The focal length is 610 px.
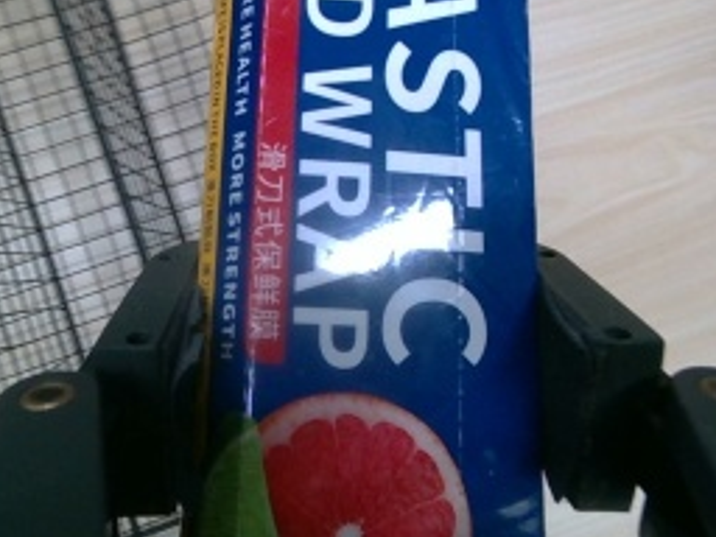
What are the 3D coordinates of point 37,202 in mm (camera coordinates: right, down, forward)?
(-178, -36, 319)

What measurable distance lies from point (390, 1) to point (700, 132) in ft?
1.169

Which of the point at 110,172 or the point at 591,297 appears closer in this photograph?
the point at 591,297

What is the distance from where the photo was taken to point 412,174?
8.9cm

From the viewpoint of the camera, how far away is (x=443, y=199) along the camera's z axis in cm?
8.9

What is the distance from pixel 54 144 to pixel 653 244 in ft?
1.157

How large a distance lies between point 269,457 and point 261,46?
0.058 metres

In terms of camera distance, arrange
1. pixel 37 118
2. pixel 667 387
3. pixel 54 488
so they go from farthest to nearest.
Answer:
pixel 37 118, pixel 667 387, pixel 54 488

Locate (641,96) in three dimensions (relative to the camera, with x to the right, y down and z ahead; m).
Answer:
(0.169, -0.103, 0.378)

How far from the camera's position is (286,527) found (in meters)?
0.076

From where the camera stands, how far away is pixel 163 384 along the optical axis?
7.0cm

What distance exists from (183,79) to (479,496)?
30.5 centimetres

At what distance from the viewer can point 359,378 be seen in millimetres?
82

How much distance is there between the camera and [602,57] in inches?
14.68

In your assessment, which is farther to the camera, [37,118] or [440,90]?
[37,118]

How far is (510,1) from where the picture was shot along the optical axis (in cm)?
9.7

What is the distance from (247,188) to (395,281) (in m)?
0.024

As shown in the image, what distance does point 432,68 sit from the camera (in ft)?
0.304

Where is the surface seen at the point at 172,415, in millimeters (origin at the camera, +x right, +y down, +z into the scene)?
(-23, 18, 73)

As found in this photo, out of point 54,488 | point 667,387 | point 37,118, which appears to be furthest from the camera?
point 37,118

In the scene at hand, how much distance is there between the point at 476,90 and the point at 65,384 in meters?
0.071

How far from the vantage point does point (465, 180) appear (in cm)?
9.1

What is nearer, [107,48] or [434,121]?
[434,121]
